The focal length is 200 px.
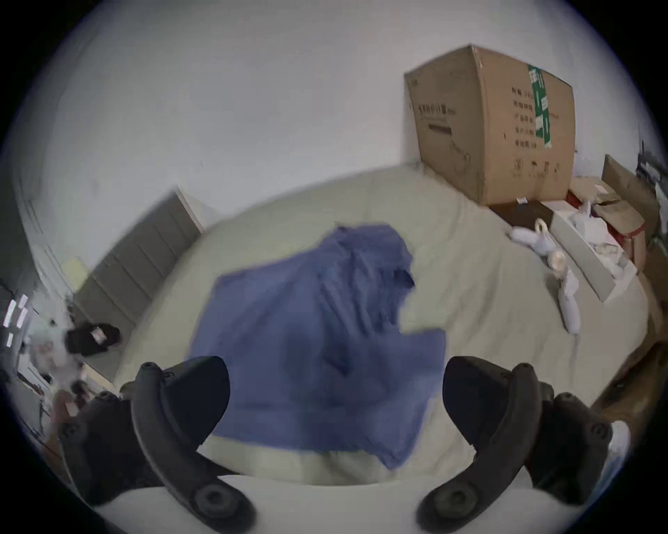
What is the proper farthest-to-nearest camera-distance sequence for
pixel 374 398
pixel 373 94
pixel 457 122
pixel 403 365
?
pixel 373 94 > pixel 457 122 > pixel 403 365 > pixel 374 398

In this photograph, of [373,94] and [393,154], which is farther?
[393,154]

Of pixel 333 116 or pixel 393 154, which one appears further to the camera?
pixel 393 154

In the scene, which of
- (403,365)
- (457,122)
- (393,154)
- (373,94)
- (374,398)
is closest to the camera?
(374,398)

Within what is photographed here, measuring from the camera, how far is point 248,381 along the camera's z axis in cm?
31.4

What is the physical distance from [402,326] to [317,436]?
0.739 feet

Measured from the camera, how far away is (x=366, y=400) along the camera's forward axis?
0.242 m

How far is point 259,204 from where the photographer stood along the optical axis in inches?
43.94

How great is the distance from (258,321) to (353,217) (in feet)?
1.402

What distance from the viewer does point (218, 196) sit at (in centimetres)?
110.1

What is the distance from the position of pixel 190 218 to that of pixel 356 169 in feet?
3.796

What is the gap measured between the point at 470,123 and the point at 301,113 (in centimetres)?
79.0

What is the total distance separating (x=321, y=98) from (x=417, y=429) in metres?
1.213

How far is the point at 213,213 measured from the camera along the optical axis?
117.9 cm

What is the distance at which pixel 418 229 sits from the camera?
1.621 ft

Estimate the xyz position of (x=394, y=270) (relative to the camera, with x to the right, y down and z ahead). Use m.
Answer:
(0.127, 0.006, 0.402)

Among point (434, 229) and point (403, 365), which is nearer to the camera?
point (403, 365)

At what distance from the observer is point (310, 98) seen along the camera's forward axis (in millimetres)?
749

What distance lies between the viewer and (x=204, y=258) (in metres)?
0.818

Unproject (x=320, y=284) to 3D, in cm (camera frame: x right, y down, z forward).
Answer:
(-2.9, 3.9, 43.6)

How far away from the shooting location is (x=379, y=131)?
865mm

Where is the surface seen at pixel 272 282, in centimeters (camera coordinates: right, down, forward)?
(-16.1, 4.0, 50.6)

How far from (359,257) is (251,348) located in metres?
0.311
